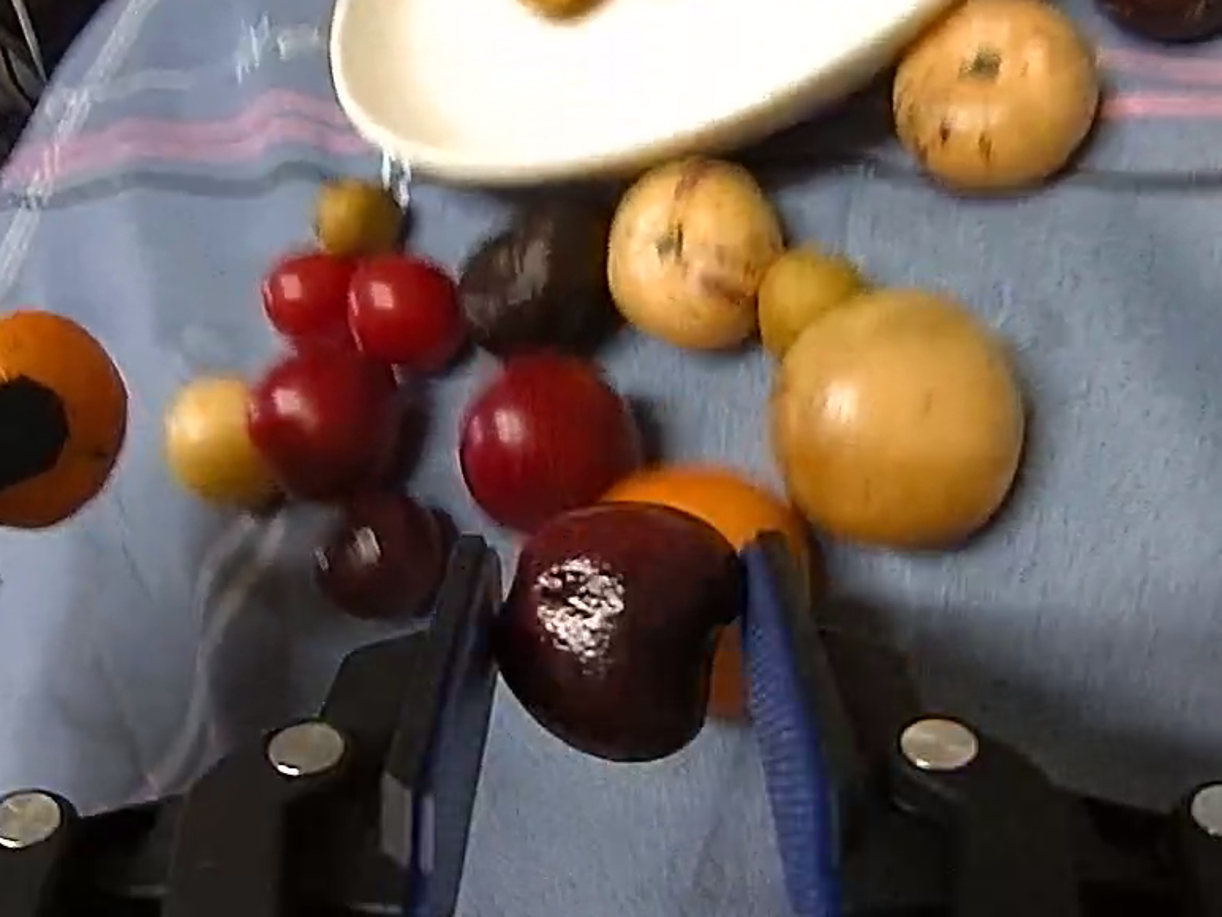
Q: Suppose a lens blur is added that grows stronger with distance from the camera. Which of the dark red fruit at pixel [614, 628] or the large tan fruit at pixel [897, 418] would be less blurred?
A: the dark red fruit
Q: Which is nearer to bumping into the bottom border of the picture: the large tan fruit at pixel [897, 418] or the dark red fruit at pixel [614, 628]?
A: the dark red fruit
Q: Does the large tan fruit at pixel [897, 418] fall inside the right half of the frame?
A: yes
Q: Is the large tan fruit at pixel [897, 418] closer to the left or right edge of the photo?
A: right
